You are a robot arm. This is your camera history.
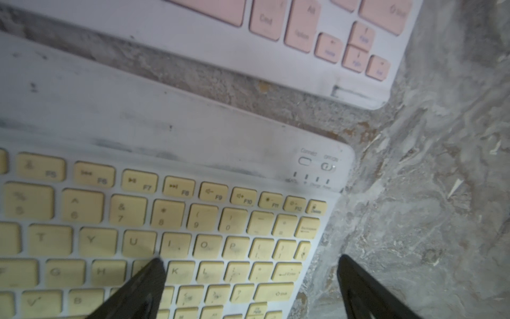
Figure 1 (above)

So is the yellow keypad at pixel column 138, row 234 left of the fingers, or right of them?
Left, I think.
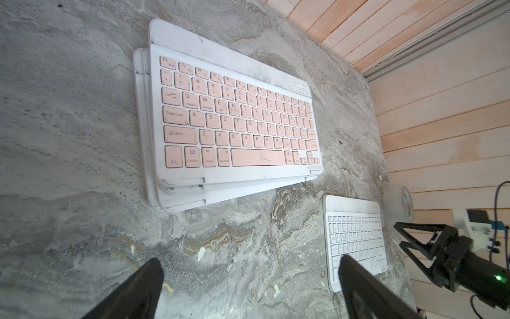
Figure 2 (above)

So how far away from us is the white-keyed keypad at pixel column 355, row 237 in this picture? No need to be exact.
Depth: 36 centimetres.
